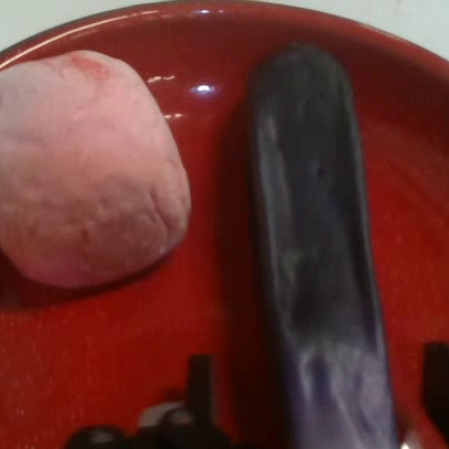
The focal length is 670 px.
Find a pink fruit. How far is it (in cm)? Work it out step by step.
Location: (78, 181)
Endpoints: (30, 61), (117, 280)
Apparent size = sqrt((117 - 30)**2 + (280 - 61)**2) = 236 px
True size ~ 7.3 cm
Distance from the camera = focal length * true size / apparent size = 670 * 7.3 / 236 = 20.7 cm
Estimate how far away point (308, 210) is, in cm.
21.1
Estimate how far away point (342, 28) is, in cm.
26.4
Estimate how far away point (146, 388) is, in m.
0.21
